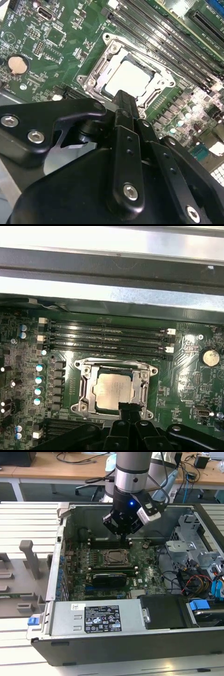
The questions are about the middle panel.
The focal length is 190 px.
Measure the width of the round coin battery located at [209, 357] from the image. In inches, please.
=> Around 0.9 inches
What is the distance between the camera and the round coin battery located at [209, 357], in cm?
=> Around 22.3 centimetres
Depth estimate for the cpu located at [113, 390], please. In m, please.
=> Around 0.224 metres
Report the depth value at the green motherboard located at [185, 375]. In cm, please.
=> Around 23.1 centimetres
